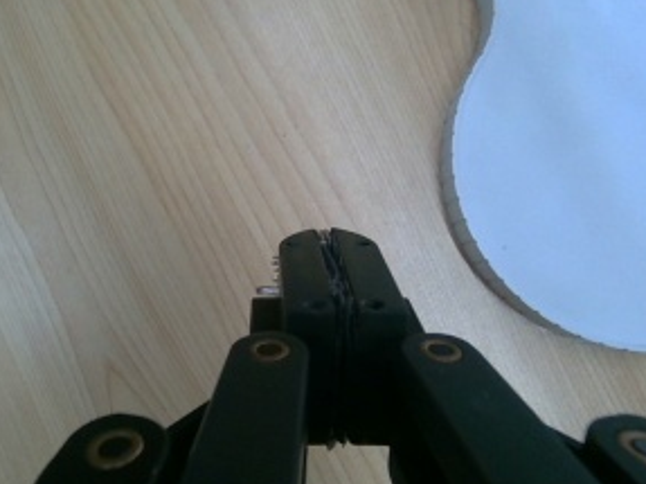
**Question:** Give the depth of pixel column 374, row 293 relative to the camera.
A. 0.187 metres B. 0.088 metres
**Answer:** B.

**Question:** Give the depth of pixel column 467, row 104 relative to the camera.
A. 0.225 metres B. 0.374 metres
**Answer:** A.

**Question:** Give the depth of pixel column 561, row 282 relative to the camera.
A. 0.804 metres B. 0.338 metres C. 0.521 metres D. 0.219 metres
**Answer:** D.

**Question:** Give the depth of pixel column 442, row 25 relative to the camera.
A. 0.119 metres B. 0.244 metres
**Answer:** B.

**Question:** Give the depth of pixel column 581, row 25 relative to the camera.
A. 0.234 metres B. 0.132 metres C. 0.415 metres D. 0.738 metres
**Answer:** A.

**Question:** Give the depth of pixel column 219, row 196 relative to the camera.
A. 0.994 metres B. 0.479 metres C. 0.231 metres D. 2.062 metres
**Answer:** C.

